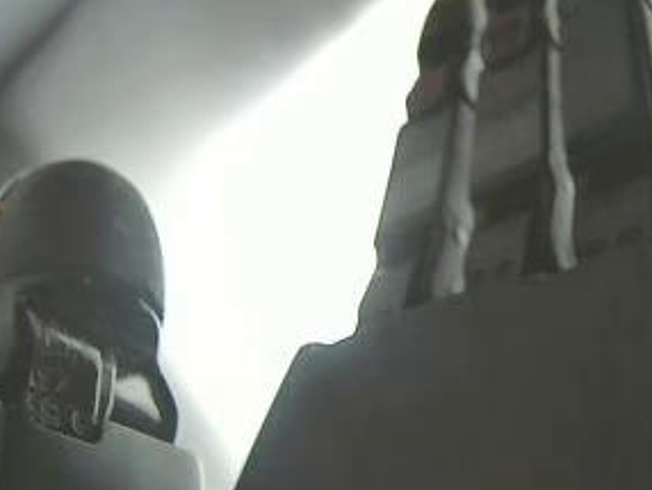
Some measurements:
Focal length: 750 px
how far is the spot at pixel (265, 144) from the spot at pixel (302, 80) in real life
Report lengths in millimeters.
My estimate is 45 mm.
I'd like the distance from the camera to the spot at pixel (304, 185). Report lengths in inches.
Estimated at 16.5 in.
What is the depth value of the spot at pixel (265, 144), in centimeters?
Roughly 41.7 cm from the viewpoint.
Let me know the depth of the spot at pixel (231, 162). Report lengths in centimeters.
Its depth is about 43.3 cm.
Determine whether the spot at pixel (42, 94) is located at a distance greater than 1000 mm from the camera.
no
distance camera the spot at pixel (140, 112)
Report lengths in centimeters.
Estimated at 44.4 cm.
